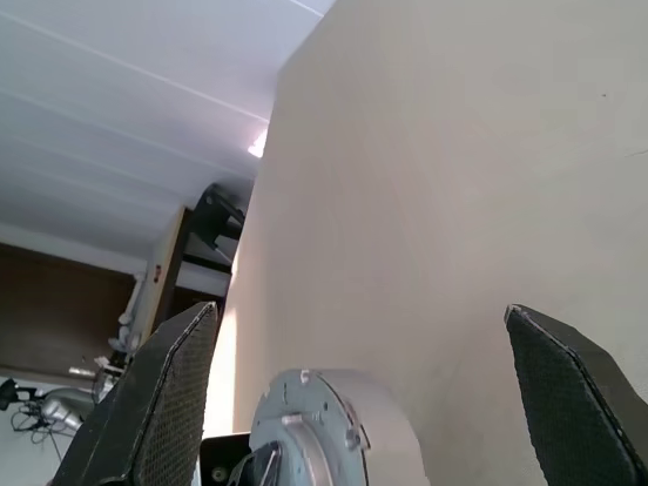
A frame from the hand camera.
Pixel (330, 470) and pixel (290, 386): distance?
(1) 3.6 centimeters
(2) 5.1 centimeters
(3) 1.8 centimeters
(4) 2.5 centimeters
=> 1
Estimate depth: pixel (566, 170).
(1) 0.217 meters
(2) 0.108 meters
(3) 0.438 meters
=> 1
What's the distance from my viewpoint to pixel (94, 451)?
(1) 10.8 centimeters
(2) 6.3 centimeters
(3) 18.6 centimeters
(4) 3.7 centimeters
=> 2
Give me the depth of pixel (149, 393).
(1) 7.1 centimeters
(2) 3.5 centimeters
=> 1
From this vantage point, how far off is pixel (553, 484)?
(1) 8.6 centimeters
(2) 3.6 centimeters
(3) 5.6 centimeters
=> 1
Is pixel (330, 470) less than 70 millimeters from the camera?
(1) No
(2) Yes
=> 1
